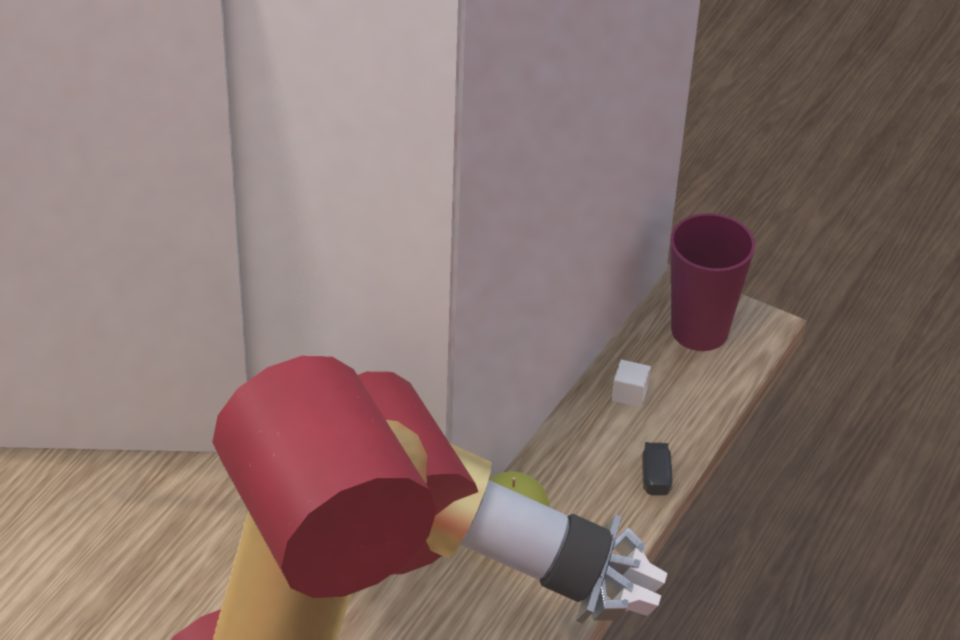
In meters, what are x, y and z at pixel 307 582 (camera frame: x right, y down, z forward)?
(-0.108, 0.164, 1.343)

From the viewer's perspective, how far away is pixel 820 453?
3157 millimetres

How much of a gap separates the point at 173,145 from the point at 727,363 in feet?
1.982

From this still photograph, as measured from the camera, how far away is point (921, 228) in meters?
3.515

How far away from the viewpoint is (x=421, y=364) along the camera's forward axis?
169.3 cm

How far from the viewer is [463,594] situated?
1.787 metres

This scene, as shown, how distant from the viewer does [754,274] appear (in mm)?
3425

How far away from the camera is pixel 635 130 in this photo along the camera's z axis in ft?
6.020

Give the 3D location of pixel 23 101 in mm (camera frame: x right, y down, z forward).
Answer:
(-342, -164, 1610)

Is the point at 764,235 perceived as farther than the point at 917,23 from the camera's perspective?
No

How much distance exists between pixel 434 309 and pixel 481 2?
0.281 meters

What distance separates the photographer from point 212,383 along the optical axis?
5.990ft

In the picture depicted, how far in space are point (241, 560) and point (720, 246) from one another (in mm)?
727

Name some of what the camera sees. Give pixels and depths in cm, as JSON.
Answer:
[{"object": "block", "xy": [631, 383], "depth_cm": 192.7}]

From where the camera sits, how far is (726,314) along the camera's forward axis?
1964 mm

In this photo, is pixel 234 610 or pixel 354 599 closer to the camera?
pixel 234 610

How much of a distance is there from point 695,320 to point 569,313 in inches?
5.95

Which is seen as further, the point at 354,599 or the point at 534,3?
the point at 354,599
